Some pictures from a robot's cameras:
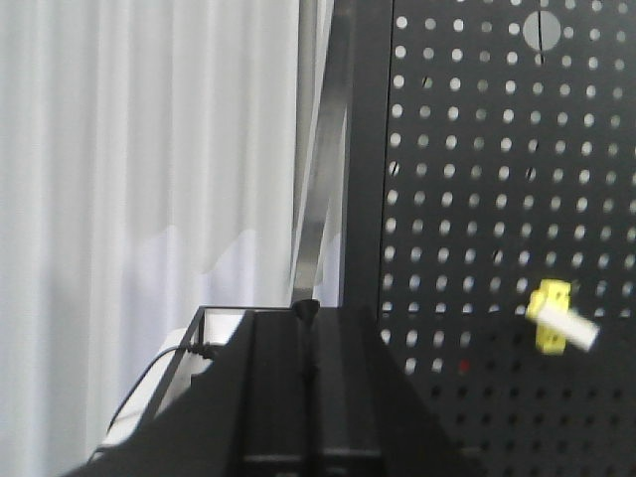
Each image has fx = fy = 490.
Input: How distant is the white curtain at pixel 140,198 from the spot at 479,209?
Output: 81.5 centimeters.
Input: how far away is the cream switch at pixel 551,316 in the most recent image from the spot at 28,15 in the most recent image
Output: 99.3 centimeters.
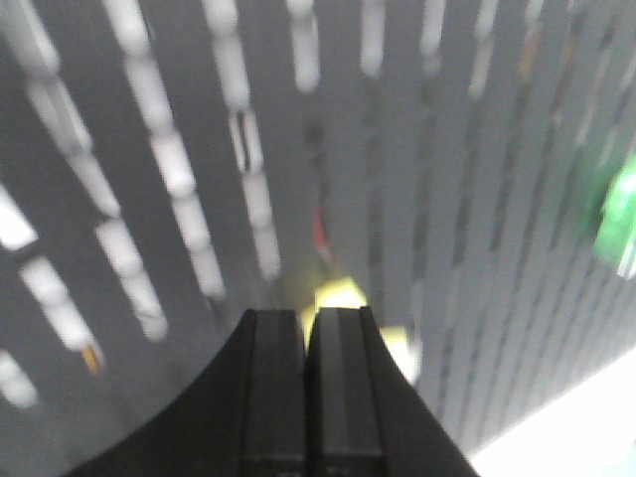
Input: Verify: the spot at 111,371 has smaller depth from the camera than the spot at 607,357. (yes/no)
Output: Yes.
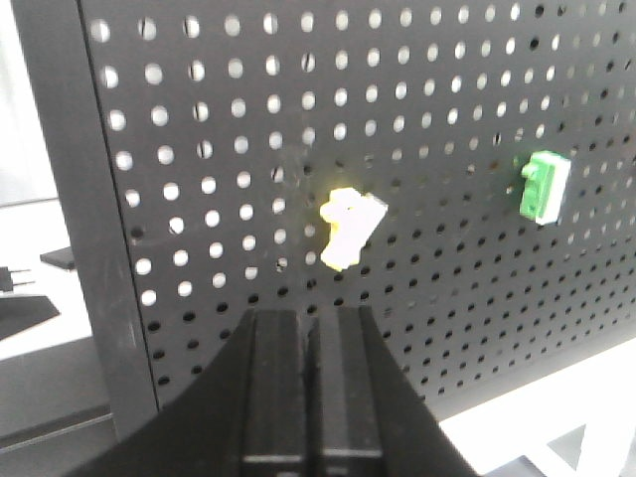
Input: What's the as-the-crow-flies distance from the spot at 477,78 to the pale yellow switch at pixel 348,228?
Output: 10.1 centimeters.
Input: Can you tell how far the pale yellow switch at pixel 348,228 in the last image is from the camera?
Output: 22.8 centimeters.
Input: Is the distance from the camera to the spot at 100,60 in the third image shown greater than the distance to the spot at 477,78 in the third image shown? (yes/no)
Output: No.
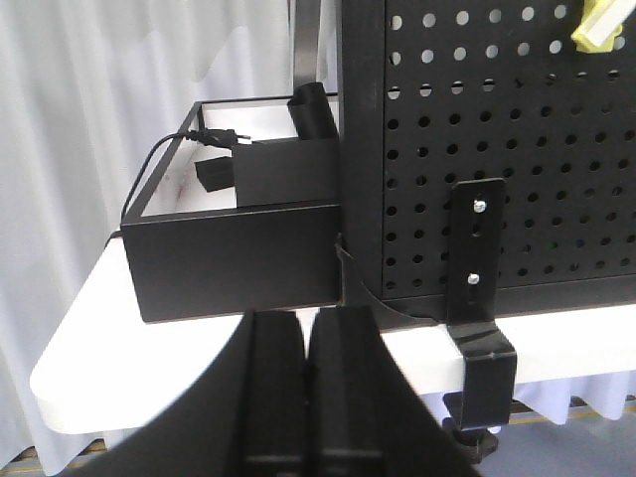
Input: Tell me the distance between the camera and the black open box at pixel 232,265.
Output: 30.3 centimeters.
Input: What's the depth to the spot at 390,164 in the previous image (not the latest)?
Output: 24.2 centimeters.
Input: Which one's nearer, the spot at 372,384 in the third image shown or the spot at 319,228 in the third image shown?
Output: The spot at 372,384 in the third image shown.
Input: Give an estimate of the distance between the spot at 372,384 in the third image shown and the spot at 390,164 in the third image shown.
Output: 17.1 centimeters.
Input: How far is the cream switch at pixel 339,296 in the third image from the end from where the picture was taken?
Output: 14.6 centimeters.
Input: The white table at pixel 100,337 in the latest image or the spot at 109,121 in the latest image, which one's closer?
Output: The white table at pixel 100,337 in the latest image.
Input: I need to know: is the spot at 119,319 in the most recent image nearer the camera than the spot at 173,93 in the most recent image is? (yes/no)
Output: Yes.
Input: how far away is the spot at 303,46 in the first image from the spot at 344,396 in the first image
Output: 94.9 centimeters.
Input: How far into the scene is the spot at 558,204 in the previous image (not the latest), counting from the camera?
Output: 27.5 centimeters.
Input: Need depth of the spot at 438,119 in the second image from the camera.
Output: 13.6 centimeters.
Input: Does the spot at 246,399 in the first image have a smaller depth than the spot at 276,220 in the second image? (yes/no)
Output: Yes.
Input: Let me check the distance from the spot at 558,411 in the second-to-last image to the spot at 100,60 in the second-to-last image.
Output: 37.8 centimeters.
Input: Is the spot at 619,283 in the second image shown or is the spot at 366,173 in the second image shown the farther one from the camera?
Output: The spot at 619,283 in the second image shown.
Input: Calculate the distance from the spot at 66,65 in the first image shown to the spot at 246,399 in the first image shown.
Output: 100.6 centimeters.
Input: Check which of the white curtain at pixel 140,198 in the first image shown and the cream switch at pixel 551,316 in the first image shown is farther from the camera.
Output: The white curtain.
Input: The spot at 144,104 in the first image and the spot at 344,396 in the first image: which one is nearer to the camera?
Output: The spot at 344,396 in the first image.
